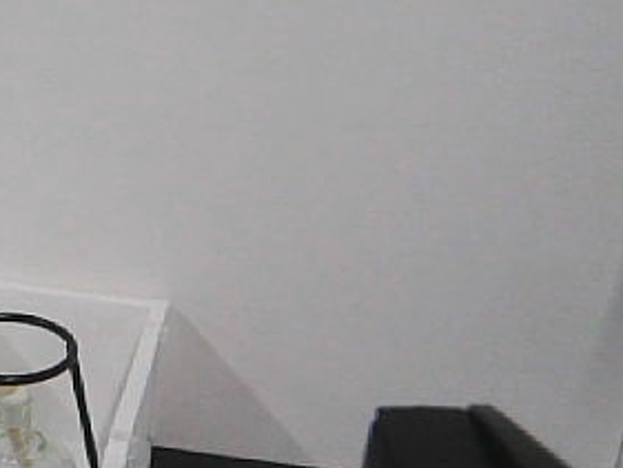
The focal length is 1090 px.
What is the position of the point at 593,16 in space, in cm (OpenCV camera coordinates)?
(16.3, -12.8, 67.0)

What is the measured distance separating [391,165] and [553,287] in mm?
131

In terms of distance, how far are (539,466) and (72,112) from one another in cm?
61.4

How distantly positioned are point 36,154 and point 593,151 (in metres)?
0.347

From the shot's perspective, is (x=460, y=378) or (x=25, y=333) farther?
(x=460, y=378)

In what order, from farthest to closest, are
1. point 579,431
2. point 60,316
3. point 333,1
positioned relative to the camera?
point 579,431, point 60,316, point 333,1

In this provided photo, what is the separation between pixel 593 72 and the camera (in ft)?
2.236

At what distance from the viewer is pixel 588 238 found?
718 millimetres

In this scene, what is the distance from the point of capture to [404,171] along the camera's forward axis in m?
0.702

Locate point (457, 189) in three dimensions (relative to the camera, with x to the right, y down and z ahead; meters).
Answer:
(0.090, -0.028, 0.706)

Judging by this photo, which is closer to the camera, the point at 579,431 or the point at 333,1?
the point at 333,1

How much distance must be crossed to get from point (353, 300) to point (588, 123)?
182mm

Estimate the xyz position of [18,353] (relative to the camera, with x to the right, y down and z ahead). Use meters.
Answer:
(-0.176, 0.073, 0.647)

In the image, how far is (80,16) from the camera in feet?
2.172

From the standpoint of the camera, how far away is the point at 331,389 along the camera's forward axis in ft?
2.474

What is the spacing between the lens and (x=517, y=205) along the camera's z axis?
0.710m

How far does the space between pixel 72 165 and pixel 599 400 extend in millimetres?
377

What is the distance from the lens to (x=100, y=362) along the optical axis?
719 mm

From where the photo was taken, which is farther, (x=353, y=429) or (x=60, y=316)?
(x=353, y=429)

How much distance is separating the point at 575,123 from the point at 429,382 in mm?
195

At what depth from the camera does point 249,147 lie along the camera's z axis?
694mm

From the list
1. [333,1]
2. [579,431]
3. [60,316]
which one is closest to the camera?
[333,1]

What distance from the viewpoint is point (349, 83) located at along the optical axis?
2.232 feet
